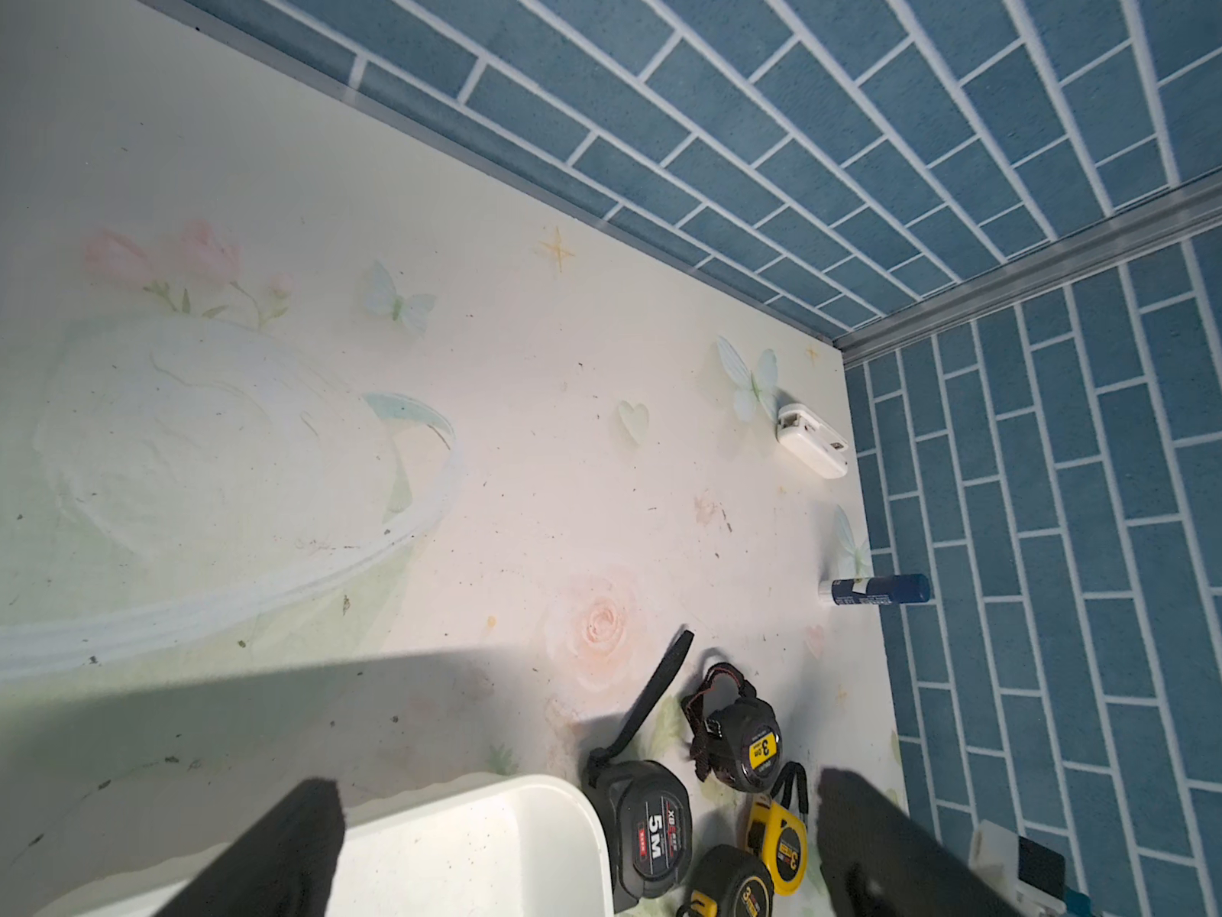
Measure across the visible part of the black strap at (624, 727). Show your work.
Physical size ≈ 13.2 cm
Edge pixels: (586, 778), (693, 637)
Apparent size = √((693 − 586)² + (778 − 637)²) = 177 px
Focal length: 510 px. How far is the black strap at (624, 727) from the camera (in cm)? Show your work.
Depth = focal length × physical size / apparent size = 510 × 13.2 / 177 = 38.0 cm
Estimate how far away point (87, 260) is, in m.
0.223
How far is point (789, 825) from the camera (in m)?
0.401
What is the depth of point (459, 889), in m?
0.276
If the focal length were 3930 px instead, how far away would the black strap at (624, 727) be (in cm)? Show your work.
Depth = focal length × physical size / apparent size = 3930 × 13.2 / 177 = 293.1 cm
